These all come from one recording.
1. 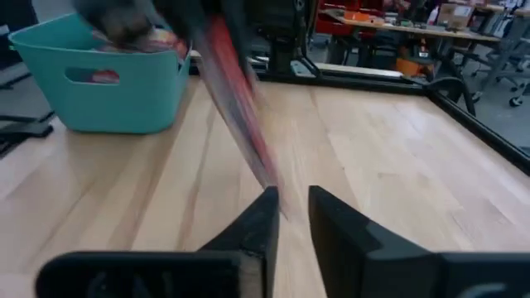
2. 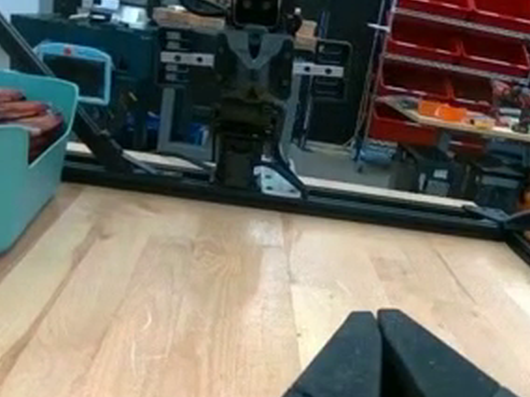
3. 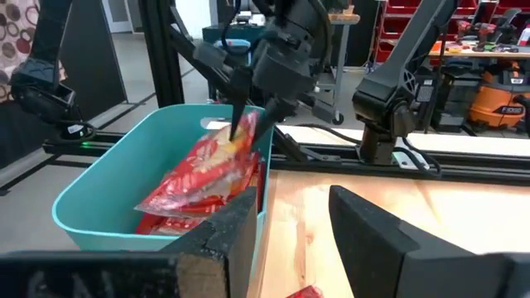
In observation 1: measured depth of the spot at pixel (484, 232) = 29.5 centimetres
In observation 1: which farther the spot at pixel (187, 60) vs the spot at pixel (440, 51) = The spot at pixel (440, 51)
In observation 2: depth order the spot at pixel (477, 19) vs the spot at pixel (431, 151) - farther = The spot at pixel (477, 19)
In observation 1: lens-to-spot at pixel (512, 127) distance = 256.4 centimetres
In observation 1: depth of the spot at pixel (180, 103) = 46.5 centimetres
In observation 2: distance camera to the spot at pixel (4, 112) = 54.7 centimetres
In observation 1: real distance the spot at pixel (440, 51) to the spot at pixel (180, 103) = 339.9 centimetres
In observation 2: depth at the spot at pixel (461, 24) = 393.1 centimetres
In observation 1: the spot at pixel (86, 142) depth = 34.7 centimetres
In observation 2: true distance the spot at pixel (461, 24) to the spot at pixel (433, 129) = 100.9 centimetres
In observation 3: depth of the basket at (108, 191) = 28.9 centimetres
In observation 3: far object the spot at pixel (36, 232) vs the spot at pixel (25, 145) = The spot at pixel (25, 145)
